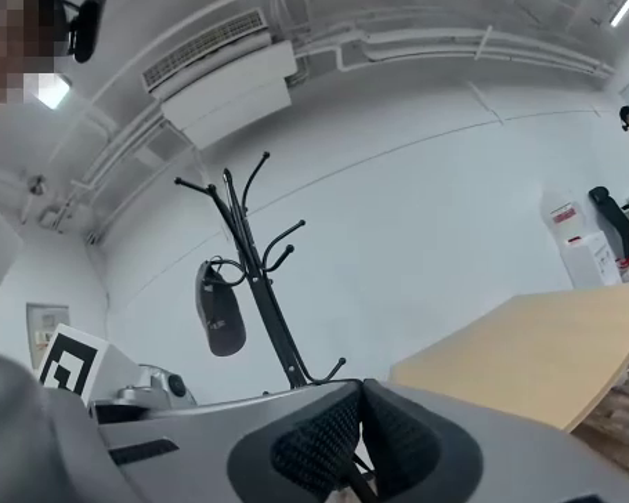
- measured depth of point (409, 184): 4.8 feet
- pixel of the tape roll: not visible
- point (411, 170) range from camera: 4.8 feet
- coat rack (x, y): (260, 281)
